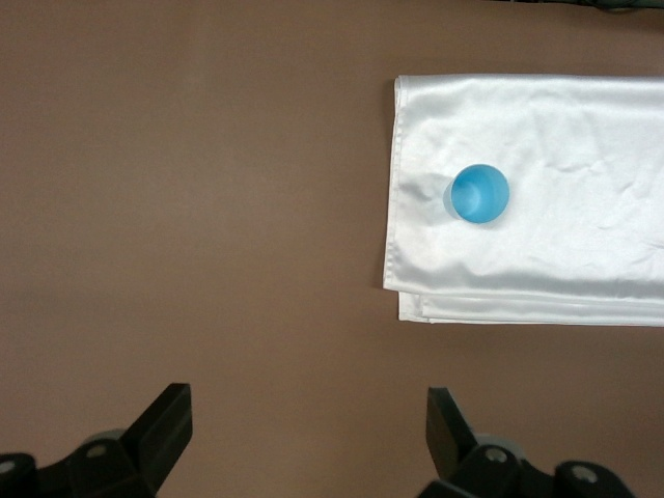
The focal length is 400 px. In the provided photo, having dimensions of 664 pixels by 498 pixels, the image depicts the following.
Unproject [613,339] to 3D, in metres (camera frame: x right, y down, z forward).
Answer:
(0.418, 0.129, 0.598)

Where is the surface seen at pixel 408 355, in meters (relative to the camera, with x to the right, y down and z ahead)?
(0.111, 0.154, 0.609)

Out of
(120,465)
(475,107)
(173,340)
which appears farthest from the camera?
(173,340)

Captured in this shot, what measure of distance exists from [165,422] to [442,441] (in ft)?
0.296

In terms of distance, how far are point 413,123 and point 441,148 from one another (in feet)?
0.180

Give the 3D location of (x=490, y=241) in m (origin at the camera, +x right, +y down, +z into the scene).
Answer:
(0.228, -0.018, 0.591)

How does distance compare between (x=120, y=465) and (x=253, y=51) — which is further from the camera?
(x=253, y=51)

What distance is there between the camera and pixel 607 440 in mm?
607

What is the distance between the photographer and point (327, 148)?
59.6 cm

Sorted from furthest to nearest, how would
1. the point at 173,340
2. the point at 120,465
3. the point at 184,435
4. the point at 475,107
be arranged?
the point at 173,340 → the point at 475,107 → the point at 184,435 → the point at 120,465

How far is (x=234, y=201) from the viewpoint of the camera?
60.5 centimetres

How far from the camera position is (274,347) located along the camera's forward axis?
0.614m

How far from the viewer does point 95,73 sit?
1.970 ft

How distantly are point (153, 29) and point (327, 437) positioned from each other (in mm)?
671

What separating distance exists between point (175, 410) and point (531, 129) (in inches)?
23.82

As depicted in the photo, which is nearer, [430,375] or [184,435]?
[184,435]

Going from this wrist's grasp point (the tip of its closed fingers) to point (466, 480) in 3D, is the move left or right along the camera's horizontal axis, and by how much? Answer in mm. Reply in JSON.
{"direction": "right", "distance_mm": 41}

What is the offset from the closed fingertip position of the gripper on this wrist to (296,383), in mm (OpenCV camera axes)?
(-49, 137, 452)

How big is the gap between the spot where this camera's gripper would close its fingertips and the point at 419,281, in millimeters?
448

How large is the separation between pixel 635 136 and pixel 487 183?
0.244 metres

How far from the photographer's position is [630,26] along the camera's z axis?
574mm

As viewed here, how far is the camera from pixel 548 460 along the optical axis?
2.006ft

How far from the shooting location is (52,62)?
602 millimetres

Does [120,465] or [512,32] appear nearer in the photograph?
[120,465]

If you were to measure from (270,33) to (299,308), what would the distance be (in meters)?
0.411

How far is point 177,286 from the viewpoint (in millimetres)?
613

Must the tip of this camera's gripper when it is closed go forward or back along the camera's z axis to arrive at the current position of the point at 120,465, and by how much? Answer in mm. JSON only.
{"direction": "back", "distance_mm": 60}
